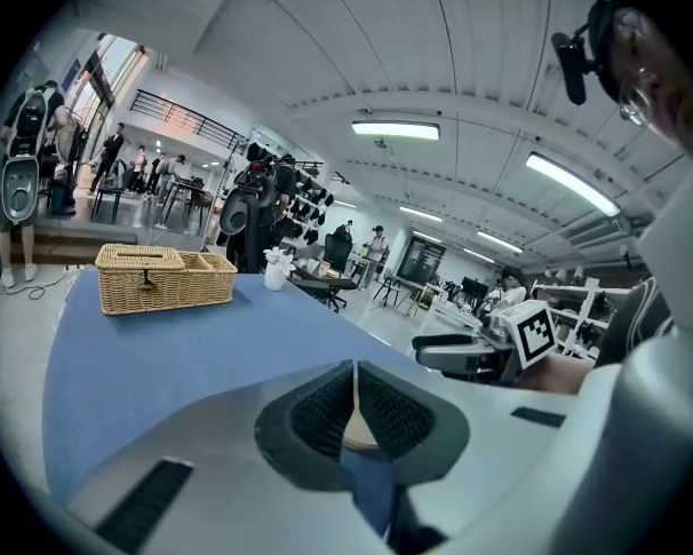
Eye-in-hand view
The depth of pixel (409, 231) exceeds that of pixel (397, 322) by 140 centimetres.
Pixel (468, 242) has a depth from the camera of 393 centimetres.
For pixel (349, 147) versus pixel (395, 206), closer to the camera is pixel (349, 147).
